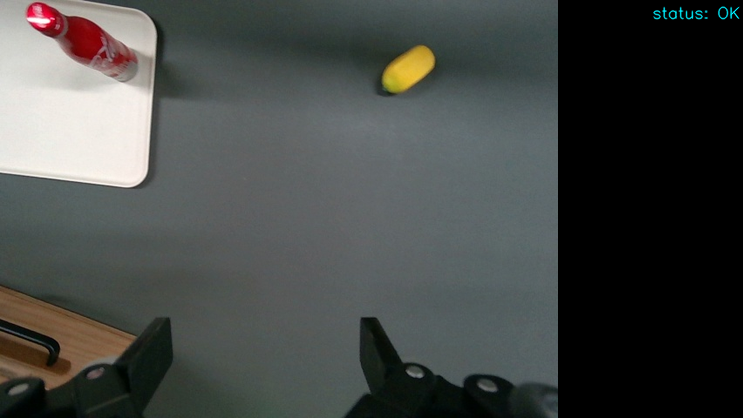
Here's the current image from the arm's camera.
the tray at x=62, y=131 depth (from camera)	52.0 cm
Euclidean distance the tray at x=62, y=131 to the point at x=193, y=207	23.3 cm
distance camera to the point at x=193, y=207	55.5 cm
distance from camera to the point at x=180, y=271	57.2 cm
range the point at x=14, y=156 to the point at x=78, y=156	9.7 cm
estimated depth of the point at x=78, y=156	52.8 cm
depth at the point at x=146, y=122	52.4 cm
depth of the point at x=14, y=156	52.2 cm
